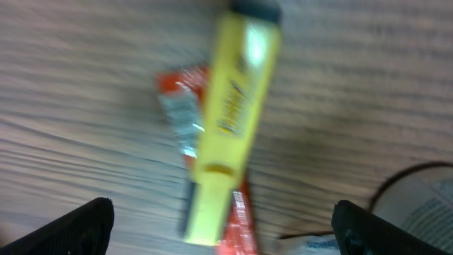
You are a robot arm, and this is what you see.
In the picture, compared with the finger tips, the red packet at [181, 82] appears higher.
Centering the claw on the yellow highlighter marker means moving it 1 cm to the right and 6 cm up.
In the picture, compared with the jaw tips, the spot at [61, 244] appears lower.
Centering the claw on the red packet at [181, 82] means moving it 2 cm to the left and 4 cm up.
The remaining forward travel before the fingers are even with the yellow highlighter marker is 2 cm.
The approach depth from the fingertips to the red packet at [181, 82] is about 4 cm.
